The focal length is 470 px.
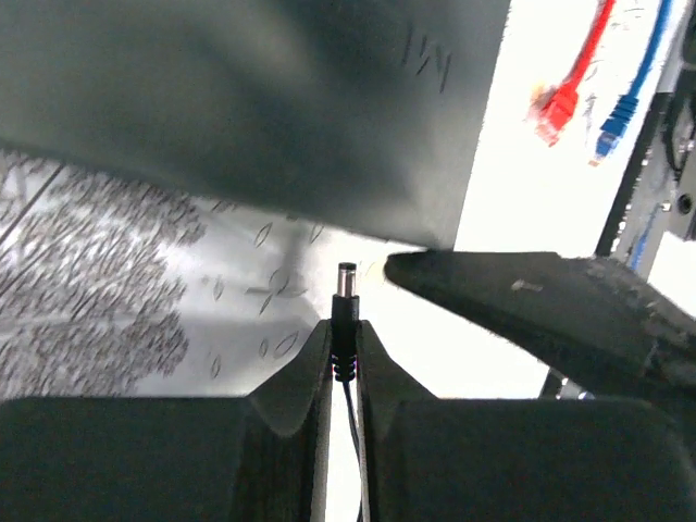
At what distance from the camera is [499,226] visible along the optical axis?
222mm

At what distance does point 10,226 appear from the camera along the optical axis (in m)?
0.088

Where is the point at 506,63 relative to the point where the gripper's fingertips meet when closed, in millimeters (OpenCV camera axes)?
(68, -105, 51)

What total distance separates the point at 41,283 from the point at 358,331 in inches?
3.00

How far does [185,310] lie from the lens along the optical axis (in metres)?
0.117

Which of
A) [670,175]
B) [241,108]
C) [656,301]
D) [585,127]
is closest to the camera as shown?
[241,108]

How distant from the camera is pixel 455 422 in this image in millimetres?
33

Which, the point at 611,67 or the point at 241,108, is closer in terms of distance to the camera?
the point at 241,108

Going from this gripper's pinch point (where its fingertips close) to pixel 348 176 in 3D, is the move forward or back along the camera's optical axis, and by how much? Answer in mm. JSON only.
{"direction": "back", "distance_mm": 37}

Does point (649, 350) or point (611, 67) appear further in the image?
point (611, 67)

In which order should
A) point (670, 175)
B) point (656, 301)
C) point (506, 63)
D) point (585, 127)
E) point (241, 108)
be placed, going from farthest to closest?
1. point (670, 175)
2. point (585, 127)
3. point (506, 63)
4. point (656, 301)
5. point (241, 108)

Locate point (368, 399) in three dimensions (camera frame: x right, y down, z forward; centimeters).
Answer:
(0.4, 2.5, 8.3)

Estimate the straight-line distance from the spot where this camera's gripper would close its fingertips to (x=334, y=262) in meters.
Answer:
0.020

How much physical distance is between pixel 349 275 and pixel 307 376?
4.7cm

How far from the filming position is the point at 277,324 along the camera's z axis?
5.45 inches

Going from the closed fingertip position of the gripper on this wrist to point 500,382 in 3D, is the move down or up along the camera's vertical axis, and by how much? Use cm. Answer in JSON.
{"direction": "down", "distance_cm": 4.7}

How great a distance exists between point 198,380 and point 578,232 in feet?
0.851

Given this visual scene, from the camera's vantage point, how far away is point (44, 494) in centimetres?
3.0

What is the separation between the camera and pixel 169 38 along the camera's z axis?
8.3cm

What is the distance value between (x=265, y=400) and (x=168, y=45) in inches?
2.58

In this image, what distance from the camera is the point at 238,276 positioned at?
126 millimetres

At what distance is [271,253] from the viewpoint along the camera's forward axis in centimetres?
13.2

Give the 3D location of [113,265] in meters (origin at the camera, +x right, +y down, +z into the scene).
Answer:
(-0.052, 0.001, 0.103)

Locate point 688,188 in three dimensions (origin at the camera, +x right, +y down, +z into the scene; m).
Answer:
(0.097, -0.021, 0.131)

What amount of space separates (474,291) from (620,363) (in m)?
0.038

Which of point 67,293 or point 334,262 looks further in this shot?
point 334,262
